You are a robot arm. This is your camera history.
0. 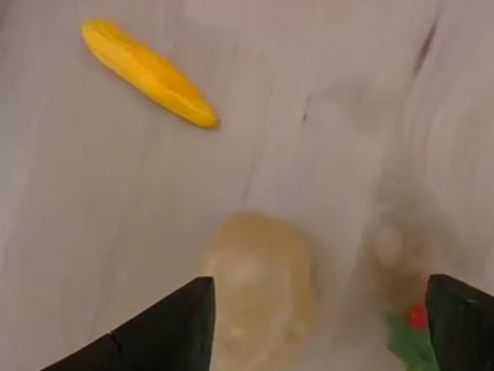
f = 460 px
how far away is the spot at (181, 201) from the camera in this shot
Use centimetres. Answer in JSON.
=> {"estimate_cm": 18.4}
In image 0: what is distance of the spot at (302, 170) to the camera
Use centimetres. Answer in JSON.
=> {"estimate_cm": 17.8}
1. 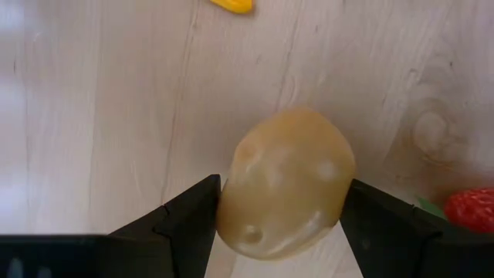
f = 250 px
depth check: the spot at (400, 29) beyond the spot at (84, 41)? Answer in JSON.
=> {"estimate": false}
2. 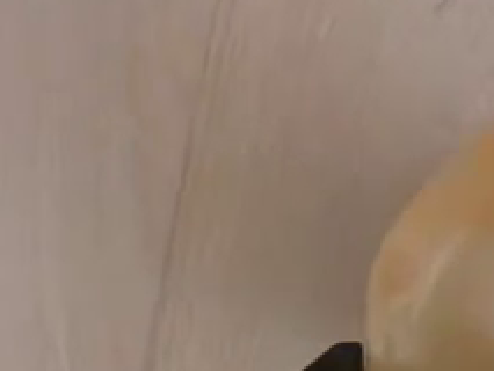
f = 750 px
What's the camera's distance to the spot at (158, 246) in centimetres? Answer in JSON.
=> {"estimate_cm": 12.4}
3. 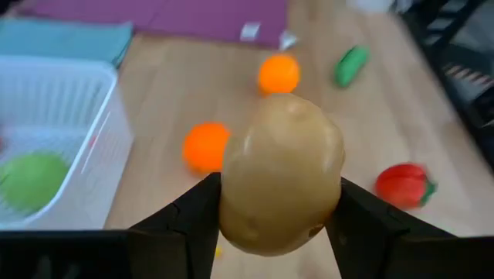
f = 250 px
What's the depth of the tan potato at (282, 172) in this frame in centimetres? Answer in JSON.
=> {"estimate_cm": 7.2}
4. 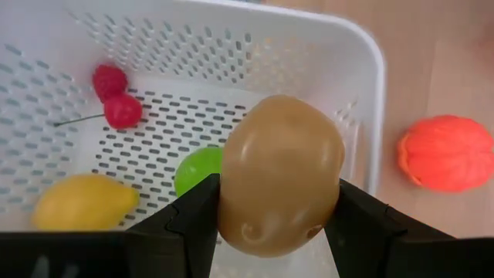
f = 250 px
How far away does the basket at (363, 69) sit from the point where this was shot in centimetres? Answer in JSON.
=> {"estimate_cm": 12.1}
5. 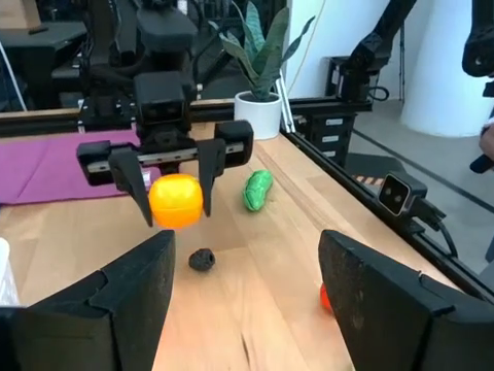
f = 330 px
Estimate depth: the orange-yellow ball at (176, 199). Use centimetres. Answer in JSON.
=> {"estimate_cm": 31.0}
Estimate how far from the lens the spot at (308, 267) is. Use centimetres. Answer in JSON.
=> {"estimate_cm": 36.2}
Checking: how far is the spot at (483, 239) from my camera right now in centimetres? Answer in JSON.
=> {"estimate_cm": 183.0}
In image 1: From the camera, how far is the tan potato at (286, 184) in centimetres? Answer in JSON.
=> {"estimate_cm": 7.7}
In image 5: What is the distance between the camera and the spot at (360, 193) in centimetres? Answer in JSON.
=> {"estimate_cm": 49.9}
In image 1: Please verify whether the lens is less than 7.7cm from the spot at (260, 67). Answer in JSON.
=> {"estimate": false}
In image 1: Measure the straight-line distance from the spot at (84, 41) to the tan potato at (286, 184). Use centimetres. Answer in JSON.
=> {"estimate_cm": 11.6}
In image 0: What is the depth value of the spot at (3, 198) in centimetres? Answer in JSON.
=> {"estimate_cm": 19.5}
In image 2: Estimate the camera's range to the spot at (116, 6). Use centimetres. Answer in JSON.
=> {"estimate_cm": 12.2}
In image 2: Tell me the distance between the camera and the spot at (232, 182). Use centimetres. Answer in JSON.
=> {"estimate_cm": 11.6}
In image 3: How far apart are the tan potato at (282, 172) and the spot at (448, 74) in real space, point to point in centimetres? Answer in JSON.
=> {"estimate_cm": 44.7}
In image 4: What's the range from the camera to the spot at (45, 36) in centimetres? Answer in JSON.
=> {"estimate_cm": 14.3}
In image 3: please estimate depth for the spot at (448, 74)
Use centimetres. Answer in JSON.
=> {"estimate_cm": 38.3}
